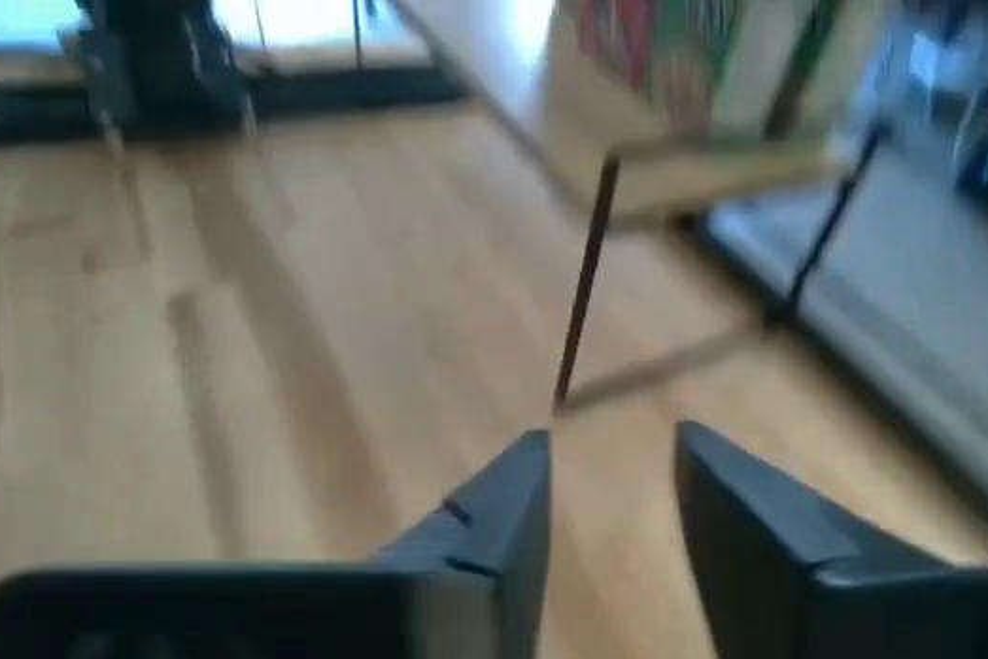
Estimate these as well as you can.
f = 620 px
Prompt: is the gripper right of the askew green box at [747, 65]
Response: No.

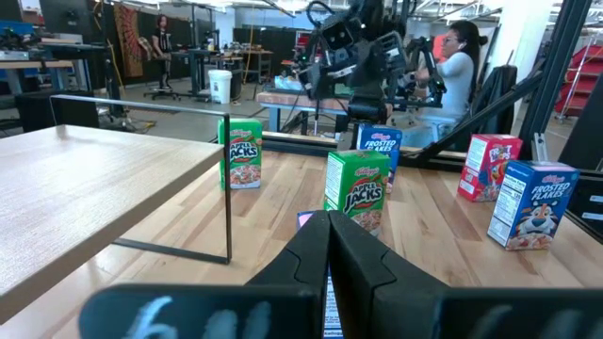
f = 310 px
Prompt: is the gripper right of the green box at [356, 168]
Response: No.

